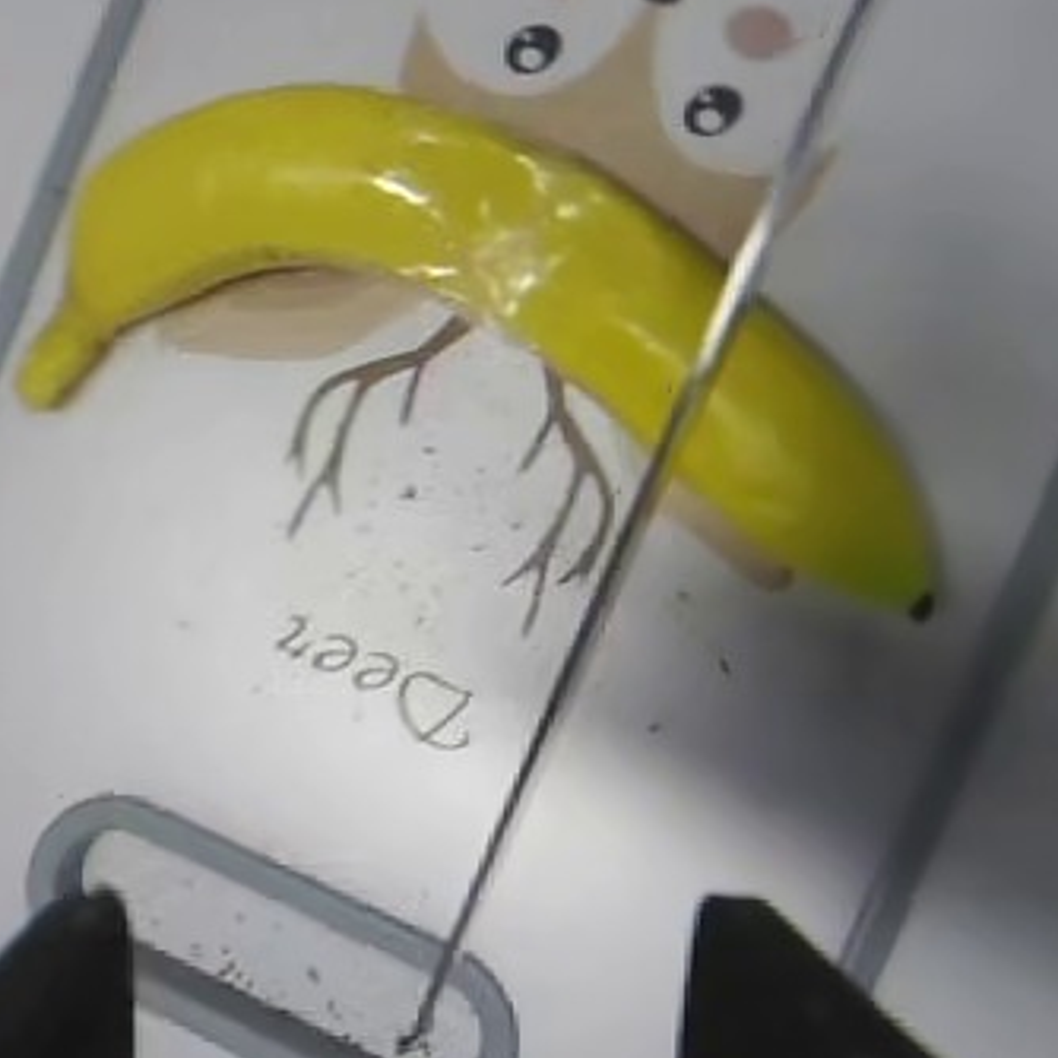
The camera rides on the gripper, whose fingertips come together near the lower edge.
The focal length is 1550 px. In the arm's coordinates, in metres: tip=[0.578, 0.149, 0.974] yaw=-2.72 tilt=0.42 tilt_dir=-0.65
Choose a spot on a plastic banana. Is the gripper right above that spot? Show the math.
Plastic banana: pixel (511, 267)
Spot straight below the gripper: (598, 772)
Gap right in the image ≈ -0.013 m
Gap up in the image ≈ 0.095 m
Image right, in the arm's axes = (cos(yaw), sin(yaw)) = (cos(-2.72), sin(-2.72)) = (-0.912, -0.409)
Image up, in the arm's axes = (-sin(yaw), cos(yaw)) = (0.409, -0.912)
Move = gap right × image right + gap up × image up = -0.013 × (-0.912, -0.409) + 0.095 × (0.409, -0.912) = (0.051, -0.081) m
Goal = tip + move = (0.578, 0.149) + (0.051, -0.081) = (0.629, 0.068) m
Length of the move = √(0.051² + (-0.081)²) = 0.096 m
Lined up (within 0.02 m)? 0.096 ≥ 0.02, so no
